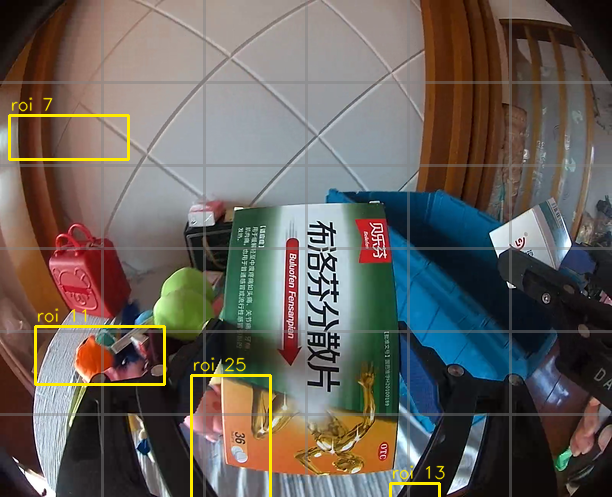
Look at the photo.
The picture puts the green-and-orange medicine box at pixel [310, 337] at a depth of 99mm.
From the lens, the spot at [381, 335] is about 98mm away.
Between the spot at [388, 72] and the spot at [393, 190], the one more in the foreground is the spot at [388, 72].
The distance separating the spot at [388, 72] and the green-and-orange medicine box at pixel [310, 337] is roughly 989mm.
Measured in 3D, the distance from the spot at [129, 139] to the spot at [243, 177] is 439mm.
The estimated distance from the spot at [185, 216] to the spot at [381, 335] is 812mm.
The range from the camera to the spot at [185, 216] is 743mm.
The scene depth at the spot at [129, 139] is 538mm.
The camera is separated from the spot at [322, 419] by 83mm.
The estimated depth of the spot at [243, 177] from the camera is 744mm.
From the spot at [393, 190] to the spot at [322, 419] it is 1000mm.
